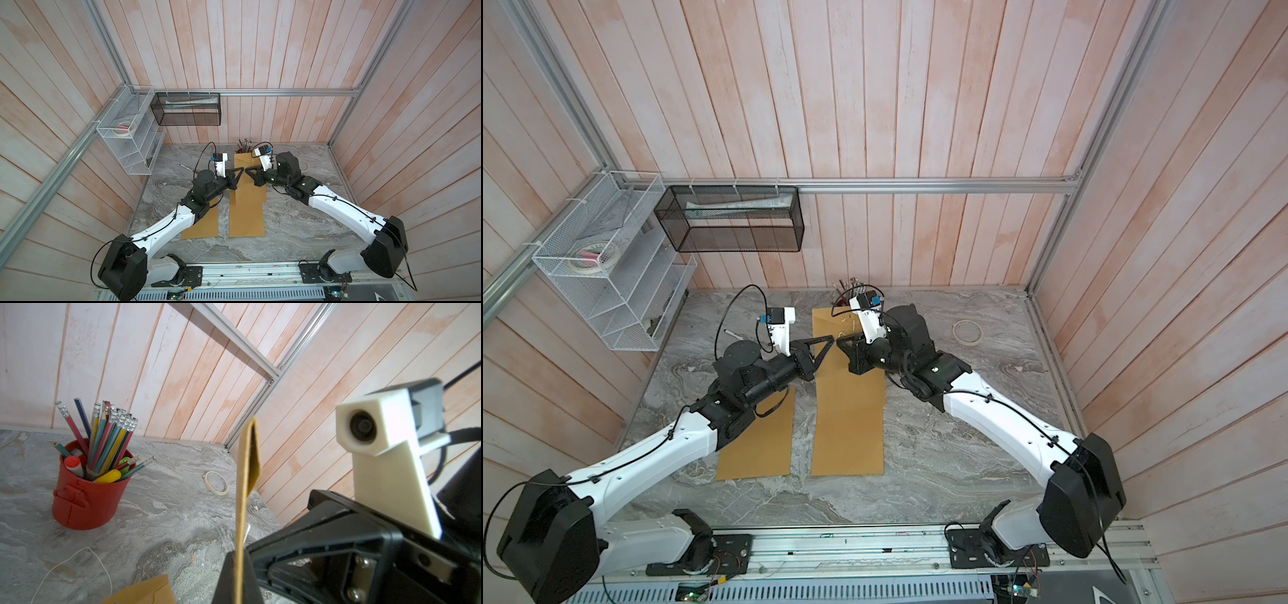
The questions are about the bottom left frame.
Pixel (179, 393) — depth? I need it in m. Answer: Seen from the camera, pixel (179, 393) lies at a depth of 0.548 m.
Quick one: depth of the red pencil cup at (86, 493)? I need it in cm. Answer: The red pencil cup at (86, 493) lies at roughly 24.2 cm from the camera.
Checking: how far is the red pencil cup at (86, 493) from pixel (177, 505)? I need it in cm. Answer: The Euclidean distance from the red pencil cup at (86, 493) to pixel (177, 505) measures 21.3 cm.
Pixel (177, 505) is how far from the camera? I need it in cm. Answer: The depth of pixel (177, 505) is 43.4 cm.
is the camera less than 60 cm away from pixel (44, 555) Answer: Yes.
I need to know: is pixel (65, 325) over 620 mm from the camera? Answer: No.
